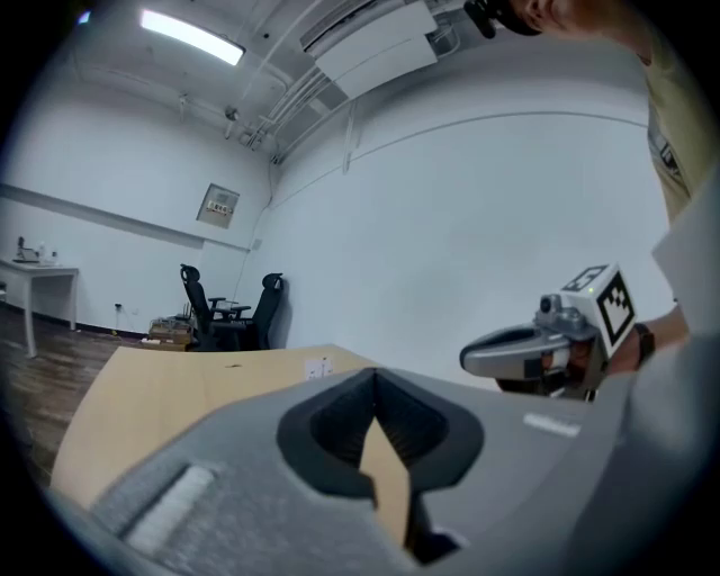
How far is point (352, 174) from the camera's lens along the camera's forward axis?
1.139 metres

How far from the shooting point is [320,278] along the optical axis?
1152 millimetres

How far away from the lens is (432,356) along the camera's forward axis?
63.8 cm

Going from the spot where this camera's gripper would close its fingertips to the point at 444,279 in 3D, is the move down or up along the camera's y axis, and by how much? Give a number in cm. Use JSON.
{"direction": "up", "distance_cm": 8.1}

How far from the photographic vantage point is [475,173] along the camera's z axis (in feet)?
2.061

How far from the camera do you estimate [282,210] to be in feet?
5.938

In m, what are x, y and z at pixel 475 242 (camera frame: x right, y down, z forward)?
(0.438, -0.177, 0.609)

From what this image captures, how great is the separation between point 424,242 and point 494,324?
0.450 metres

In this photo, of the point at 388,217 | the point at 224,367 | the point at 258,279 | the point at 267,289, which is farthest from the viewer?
the point at 258,279

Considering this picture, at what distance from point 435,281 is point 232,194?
8.823 ft

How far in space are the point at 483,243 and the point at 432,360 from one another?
513 mm

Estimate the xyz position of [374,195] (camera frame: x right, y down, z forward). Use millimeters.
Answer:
(45, -565, 978)

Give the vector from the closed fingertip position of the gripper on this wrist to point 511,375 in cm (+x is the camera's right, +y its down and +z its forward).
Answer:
(12.4, 2.8, 0.7)

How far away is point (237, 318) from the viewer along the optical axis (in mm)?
1469

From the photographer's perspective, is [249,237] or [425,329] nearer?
[425,329]

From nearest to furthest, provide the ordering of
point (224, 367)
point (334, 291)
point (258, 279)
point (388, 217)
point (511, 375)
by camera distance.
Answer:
point (511, 375), point (224, 367), point (388, 217), point (334, 291), point (258, 279)

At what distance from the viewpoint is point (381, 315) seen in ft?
2.677

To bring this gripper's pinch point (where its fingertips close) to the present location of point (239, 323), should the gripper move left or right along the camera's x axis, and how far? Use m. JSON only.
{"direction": "left", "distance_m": 0.912}

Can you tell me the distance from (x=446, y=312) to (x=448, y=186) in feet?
1.956

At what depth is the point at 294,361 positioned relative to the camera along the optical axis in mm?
631

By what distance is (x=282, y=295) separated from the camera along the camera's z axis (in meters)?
1.447

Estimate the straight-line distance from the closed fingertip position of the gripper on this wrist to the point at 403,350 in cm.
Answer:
67.0

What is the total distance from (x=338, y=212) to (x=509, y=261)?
1067 mm

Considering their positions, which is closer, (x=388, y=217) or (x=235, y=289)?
(x=388, y=217)

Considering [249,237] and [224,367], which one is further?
[249,237]

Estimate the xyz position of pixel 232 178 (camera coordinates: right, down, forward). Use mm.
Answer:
(-1842, -1483, 1735)

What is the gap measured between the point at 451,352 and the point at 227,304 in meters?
2.548
